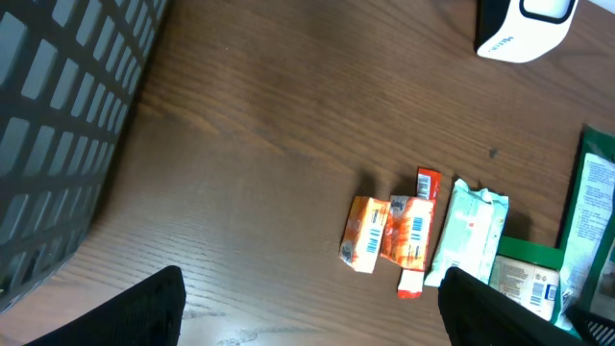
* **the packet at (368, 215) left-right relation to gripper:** right
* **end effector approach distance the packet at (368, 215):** 19 cm
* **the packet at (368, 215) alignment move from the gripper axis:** 6 cm to the right, 10 cm down
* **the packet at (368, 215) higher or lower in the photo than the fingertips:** higher
